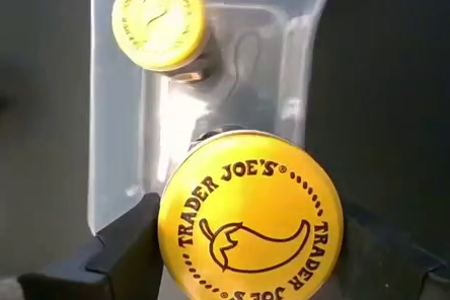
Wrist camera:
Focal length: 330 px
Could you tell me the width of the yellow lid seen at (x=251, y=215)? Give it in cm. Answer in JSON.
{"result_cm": 4.7}

